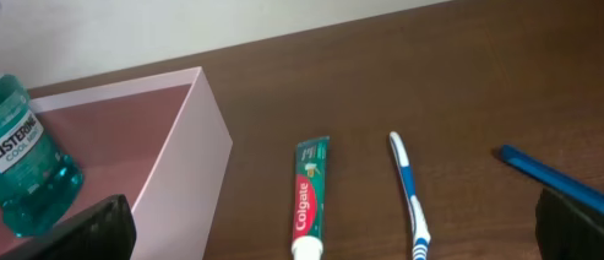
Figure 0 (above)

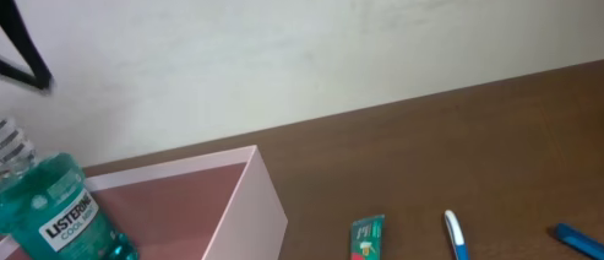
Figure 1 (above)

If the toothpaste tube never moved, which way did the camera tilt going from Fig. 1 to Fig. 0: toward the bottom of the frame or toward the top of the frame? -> Toward the bottom of the frame.
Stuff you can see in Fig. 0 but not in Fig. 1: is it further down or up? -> Down.
